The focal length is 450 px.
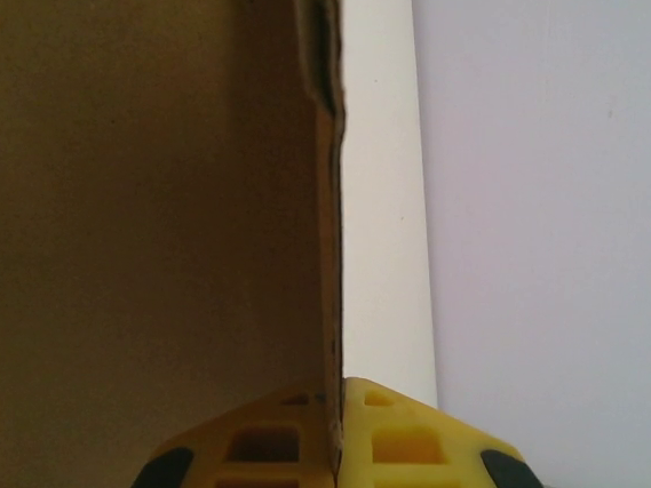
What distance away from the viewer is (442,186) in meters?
0.49

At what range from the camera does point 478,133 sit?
0.45m

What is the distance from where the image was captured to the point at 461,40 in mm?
423

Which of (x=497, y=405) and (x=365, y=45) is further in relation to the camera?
(x=497, y=405)

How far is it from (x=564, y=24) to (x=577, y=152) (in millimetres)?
113

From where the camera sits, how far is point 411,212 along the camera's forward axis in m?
0.47

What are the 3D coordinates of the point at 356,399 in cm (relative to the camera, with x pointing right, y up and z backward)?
(0.6, -2.8, -8.1)

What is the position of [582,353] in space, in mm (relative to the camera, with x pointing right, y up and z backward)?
(286, -122, -487)

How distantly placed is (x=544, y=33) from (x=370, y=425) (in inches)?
16.65

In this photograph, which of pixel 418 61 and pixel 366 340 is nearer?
pixel 366 340

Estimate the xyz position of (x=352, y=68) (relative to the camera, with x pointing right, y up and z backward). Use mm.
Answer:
(20, 130, -325)

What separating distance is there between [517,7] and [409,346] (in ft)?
1.15

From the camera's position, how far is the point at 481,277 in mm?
512

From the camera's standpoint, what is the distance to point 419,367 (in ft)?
1.76

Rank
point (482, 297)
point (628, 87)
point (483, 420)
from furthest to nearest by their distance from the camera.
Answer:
point (483, 420) → point (482, 297) → point (628, 87)

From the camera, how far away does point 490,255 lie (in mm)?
496

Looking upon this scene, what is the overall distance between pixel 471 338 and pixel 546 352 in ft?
0.28

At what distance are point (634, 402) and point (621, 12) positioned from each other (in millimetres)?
401

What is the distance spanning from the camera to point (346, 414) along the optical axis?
0.07m

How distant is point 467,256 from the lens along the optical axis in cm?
51.2

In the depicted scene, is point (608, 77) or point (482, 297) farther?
point (482, 297)

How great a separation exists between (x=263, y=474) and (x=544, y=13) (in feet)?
1.45

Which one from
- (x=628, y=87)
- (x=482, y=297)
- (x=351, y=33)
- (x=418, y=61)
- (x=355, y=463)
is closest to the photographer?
(x=355, y=463)
